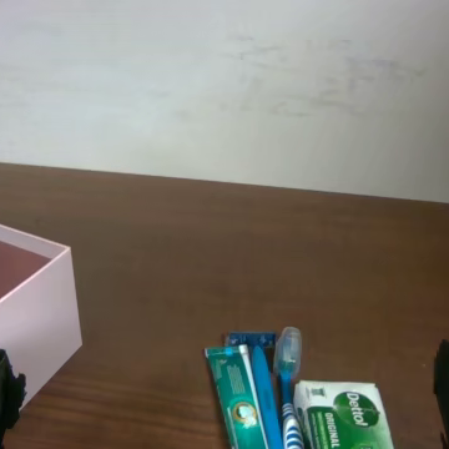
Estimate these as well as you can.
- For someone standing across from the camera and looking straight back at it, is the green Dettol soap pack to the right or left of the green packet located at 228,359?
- Left.
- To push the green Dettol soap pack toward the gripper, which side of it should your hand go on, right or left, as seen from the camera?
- Right.
